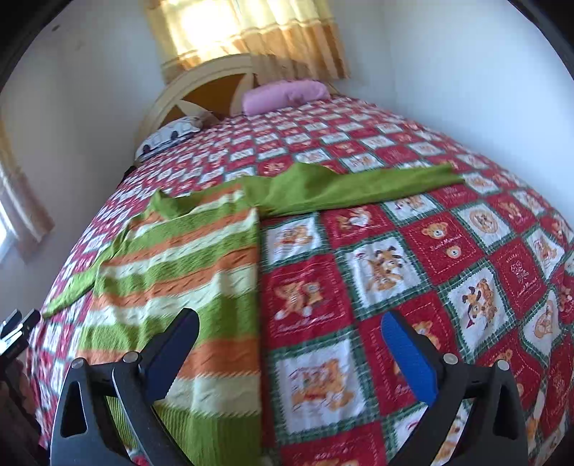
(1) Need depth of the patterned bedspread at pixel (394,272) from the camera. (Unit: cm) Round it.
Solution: 24
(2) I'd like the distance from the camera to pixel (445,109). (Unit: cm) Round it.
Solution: 109
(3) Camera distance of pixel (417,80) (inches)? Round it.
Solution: 48
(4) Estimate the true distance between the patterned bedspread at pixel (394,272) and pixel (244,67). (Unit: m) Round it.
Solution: 1.86
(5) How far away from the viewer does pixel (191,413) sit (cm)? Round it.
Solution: 16
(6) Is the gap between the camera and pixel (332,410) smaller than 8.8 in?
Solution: Yes.
